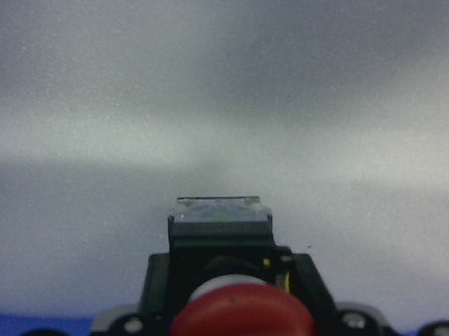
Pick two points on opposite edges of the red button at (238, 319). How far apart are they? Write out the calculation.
Real size ≈ 3.3 cm
Edge pixels: (175, 319), (312, 319)
Size in the image = 312 − 175 = 137 px
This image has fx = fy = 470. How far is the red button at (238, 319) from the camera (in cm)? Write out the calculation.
Depth = focal length × real size / size in the image = 470 × 3.3 / 137 = 11.3 cm
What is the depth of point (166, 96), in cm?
19.9
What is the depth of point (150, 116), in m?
0.200
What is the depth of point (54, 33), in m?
0.190
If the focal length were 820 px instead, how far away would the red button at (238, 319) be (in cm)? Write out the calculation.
Depth = focal length × real size / size in the image = 820 × 3.3 / 137 = 19.8 cm
